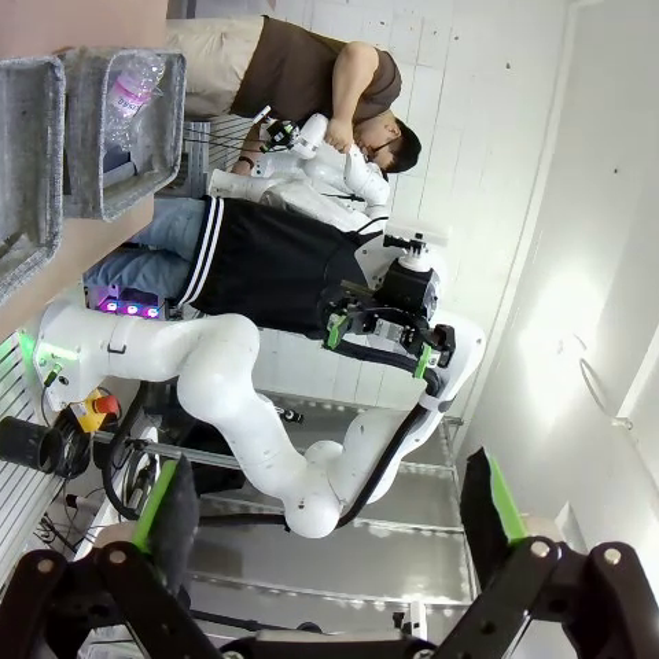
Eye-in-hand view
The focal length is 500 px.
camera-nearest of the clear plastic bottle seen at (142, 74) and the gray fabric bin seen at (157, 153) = clear plastic bottle
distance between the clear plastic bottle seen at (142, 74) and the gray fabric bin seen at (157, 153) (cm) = 24.3
